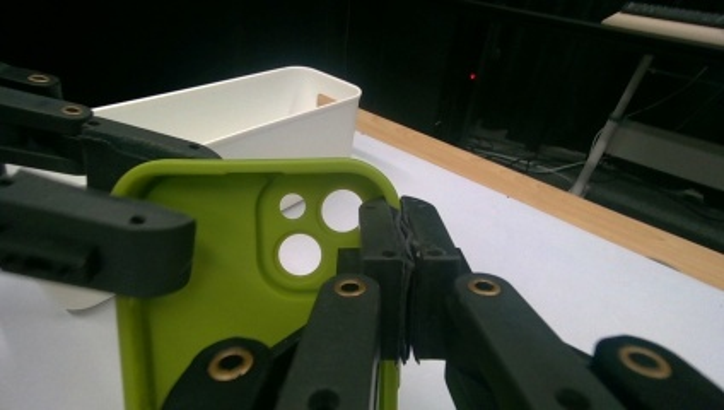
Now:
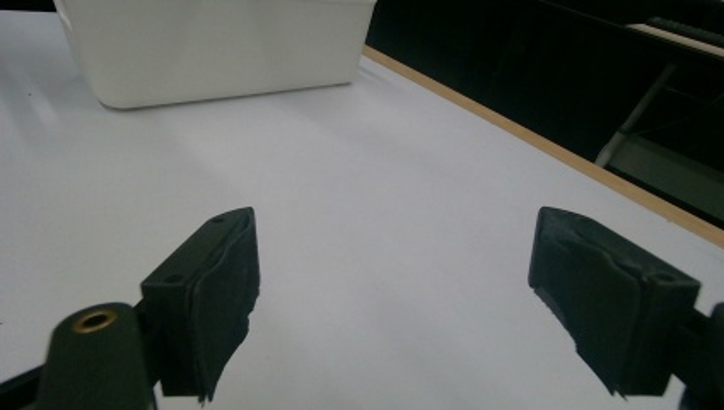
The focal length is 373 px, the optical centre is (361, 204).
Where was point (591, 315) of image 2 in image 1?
on the gripper
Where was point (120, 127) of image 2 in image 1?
[87, 339]
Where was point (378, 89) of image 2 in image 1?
hidden
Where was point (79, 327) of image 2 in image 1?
on the gripper
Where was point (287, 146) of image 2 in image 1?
hidden
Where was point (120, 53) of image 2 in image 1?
hidden
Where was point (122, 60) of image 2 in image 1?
hidden
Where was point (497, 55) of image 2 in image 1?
[474, 64]
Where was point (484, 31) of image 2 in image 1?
[456, 42]
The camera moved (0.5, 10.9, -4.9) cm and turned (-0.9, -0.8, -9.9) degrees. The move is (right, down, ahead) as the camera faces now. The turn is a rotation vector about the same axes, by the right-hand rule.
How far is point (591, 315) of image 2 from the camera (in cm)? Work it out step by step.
In image 1: it moves with the camera, so can't triangulate
Depth by eye: about 7.5 cm
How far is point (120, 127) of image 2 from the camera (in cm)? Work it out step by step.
In image 1: (87, 339)
Lens distortion: small
Without the rotation = (87, 339) rotated by (0.9, 0.8, 9.9) degrees = (78, 283)
Disparity in y = 283 - 127 = 156 px
Pixels from centre = 283 - 204 = 79 px
Depth = (focal length * move down - pixels from centre * move ahead) / disparity = (373 * 10.9 - 79 * (-4.9)) / 156 = (4065.7 - (-387.1)) / 156 = 4452.8 / 156 = 28.5 cm
